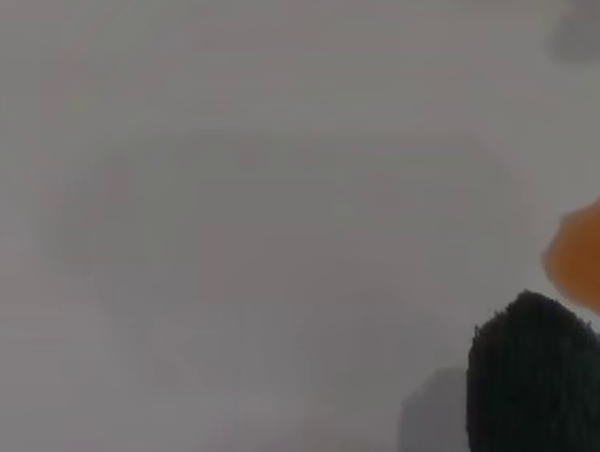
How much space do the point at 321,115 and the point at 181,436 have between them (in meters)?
0.085

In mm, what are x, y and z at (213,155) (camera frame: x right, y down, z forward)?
(-19, -15, 279)

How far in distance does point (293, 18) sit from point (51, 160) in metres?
0.071

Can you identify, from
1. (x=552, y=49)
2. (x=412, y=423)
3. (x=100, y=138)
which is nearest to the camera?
(x=412, y=423)

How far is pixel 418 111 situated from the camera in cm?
29.3

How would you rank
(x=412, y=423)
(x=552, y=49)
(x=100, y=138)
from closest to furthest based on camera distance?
(x=412, y=423), (x=100, y=138), (x=552, y=49)

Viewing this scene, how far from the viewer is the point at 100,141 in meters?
0.279

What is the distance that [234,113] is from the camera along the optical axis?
28.7cm

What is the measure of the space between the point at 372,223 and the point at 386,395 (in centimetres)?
4.1

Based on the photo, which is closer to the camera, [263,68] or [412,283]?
[412,283]

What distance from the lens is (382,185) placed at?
27.8 cm

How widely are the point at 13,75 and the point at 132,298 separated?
0.066 meters

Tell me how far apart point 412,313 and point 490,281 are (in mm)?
19

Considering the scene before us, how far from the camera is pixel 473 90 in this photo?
0.981 ft

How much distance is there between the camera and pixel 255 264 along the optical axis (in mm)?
263

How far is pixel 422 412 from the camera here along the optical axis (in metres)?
0.246

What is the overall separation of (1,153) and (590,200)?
0.127 meters

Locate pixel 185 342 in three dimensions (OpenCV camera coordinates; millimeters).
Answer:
(-22, 22, 250)

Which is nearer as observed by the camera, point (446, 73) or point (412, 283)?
point (412, 283)

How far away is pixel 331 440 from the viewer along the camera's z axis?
0.240 metres

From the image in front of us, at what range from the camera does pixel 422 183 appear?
11.01 inches

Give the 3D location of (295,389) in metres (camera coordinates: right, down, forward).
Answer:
(-0.001, 0.031, 0.246)
